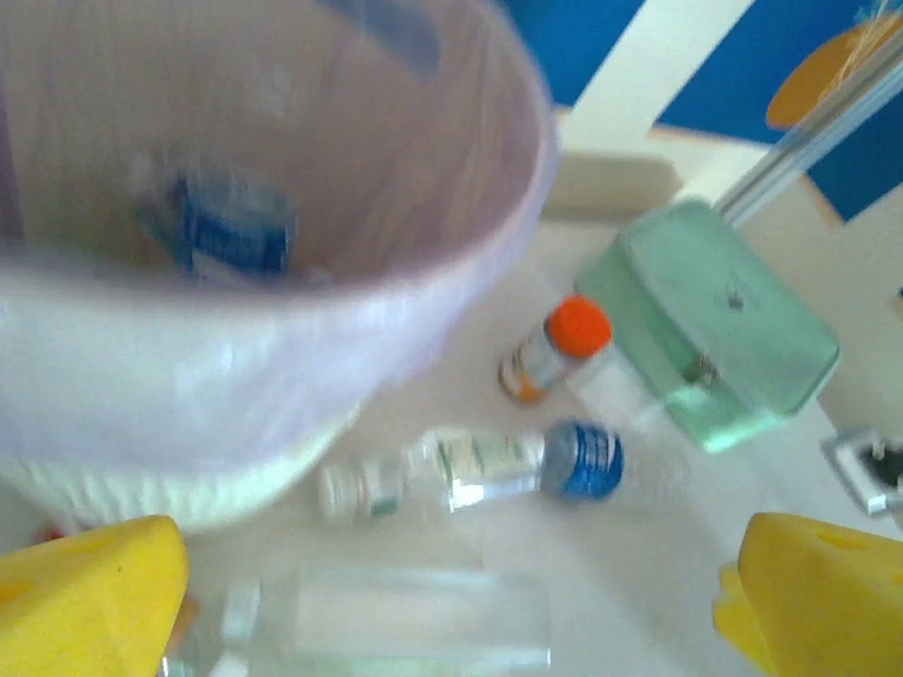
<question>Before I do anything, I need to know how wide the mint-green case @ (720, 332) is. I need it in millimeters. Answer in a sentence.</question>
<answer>The real width of the mint-green case @ (720, 332) is roughly 243 millimeters.</answer>
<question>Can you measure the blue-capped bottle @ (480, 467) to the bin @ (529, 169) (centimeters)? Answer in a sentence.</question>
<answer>The Euclidean distance from the blue-capped bottle @ (480, 467) to the bin @ (529, 169) measures 25.4 centimeters.</answer>
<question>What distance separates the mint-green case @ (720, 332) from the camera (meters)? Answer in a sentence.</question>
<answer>The estimated depth of the mint-green case @ (720, 332) from the camera is 0.564 meters.</answer>
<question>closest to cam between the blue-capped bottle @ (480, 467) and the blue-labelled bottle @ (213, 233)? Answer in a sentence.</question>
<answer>Between the blue-capped bottle @ (480, 467) and the blue-labelled bottle @ (213, 233), the lens is nearest to the blue-labelled bottle.</answer>
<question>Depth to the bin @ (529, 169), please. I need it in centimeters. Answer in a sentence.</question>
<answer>The estimated depth of the bin @ (529, 169) from the camera is 20.0 centimeters.</answer>
